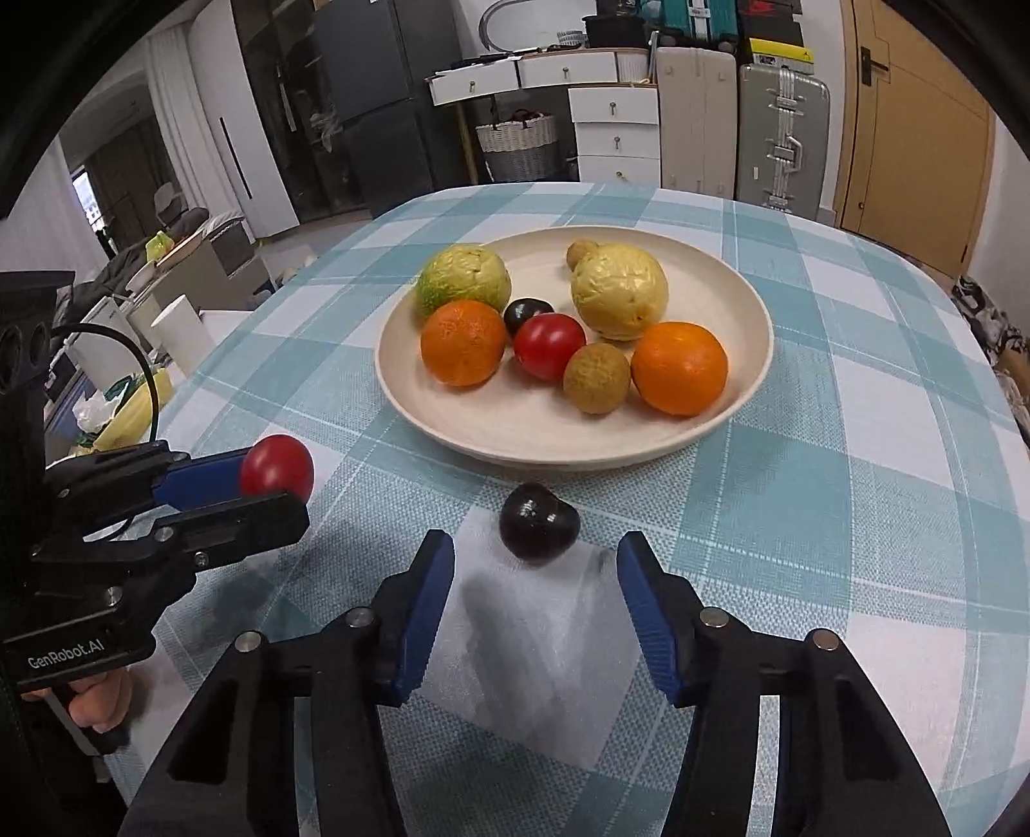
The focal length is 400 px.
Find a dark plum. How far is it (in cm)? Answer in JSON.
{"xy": [537, 523], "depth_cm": 11.9}
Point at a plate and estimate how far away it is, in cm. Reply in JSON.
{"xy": [739, 309], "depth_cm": 17.7}
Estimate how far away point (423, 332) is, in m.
0.169
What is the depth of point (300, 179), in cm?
179.6
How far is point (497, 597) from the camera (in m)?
0.126
